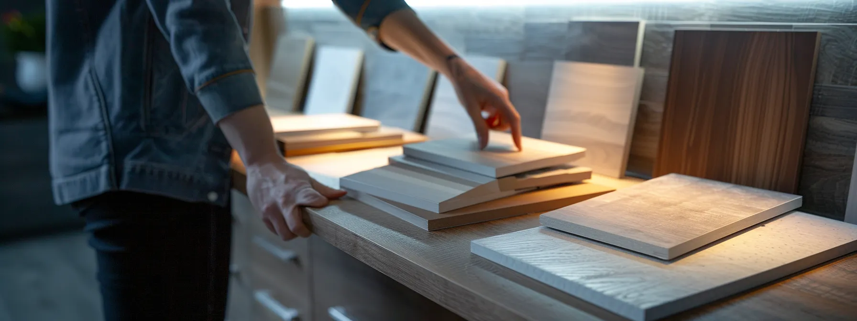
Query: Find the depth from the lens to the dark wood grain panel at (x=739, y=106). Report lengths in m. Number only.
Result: 1.27
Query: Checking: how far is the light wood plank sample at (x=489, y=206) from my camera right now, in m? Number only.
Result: 1.22
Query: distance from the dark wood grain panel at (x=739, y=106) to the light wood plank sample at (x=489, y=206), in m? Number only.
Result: 0.39
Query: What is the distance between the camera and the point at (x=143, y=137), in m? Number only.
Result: 1.35
